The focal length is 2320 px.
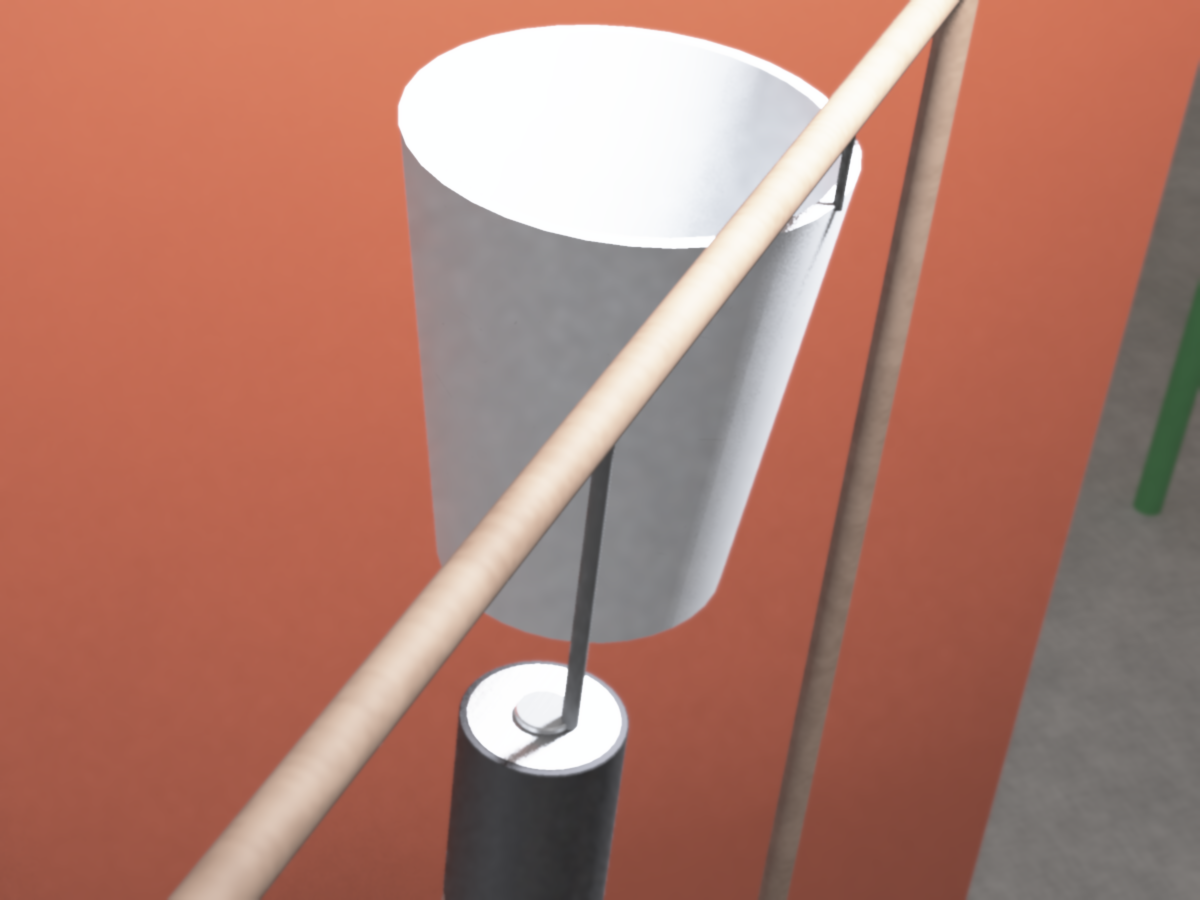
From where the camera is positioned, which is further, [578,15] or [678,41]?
[578,15]

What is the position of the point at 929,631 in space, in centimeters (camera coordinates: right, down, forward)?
(12.7, 7.0, 89.9)

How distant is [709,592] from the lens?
476 mm

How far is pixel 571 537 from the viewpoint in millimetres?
444

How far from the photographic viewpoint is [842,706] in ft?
2.967

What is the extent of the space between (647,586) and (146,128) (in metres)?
0.256

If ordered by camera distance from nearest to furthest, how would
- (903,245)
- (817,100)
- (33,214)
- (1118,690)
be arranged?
(817,100) → (903,245) → (33,214) → (1118,690)

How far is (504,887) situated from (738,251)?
0.340ft

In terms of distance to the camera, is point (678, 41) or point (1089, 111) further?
point (1089, 111)

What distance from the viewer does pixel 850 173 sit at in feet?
1.394

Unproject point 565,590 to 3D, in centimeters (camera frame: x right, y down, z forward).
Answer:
(-0.7, 2.7, 45.4)

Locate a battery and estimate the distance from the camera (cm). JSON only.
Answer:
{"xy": [533, 788], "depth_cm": 34.4}

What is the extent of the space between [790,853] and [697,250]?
0.794 feet

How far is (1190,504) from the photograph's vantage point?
223.9 centimetres

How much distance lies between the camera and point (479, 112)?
18.01 inches

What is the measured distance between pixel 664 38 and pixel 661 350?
0.154 meters

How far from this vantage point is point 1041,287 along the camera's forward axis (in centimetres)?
81.4

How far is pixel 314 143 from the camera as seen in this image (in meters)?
0.665
